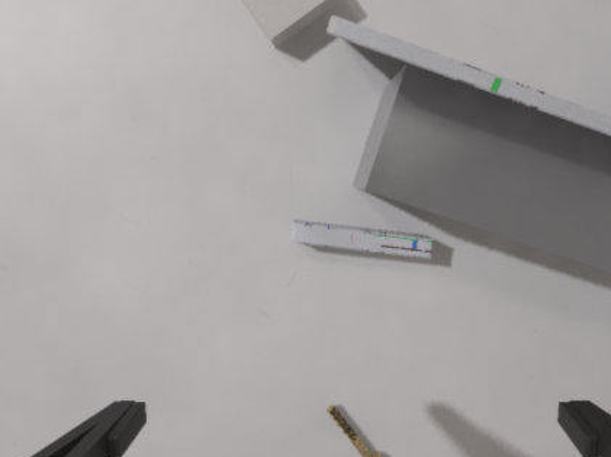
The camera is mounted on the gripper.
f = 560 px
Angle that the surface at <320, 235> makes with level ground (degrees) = 0
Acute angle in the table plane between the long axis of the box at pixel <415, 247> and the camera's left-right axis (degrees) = 7
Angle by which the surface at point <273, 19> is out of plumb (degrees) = 90
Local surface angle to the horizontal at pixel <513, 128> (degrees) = 0
